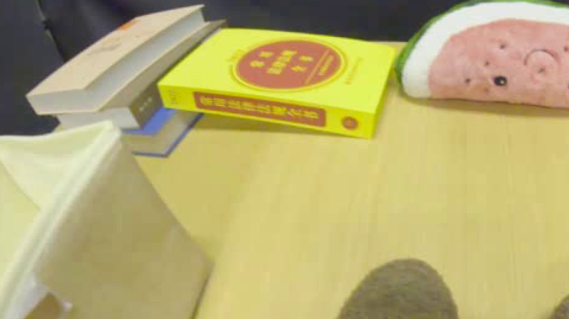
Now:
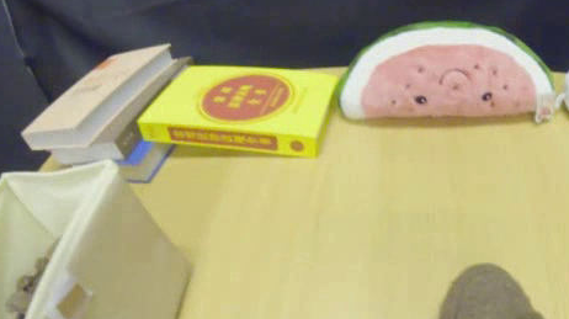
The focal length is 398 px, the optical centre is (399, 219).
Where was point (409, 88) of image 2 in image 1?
[488, 65]
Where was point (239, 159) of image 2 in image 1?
[278, 135]
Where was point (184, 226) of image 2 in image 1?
[204, 211]
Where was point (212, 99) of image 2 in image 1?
[248, 63]
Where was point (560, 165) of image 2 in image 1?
out of view
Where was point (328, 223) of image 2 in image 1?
[387, 219]
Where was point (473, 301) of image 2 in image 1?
out of view
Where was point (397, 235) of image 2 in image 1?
[474, 241]
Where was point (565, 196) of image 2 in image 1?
out of view
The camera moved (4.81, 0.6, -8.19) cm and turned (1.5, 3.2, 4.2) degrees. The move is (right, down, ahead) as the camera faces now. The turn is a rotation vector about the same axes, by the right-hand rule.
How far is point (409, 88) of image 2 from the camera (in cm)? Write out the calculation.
In image 1: (488, 65)
Lens distortion: too large to triangulate
Depth by eye: about 50.7 cm
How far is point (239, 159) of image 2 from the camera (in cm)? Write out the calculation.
In image 1: (278, 135)
Lens distortion: too large to triangulate
Depth by eye: about 51.0 cm
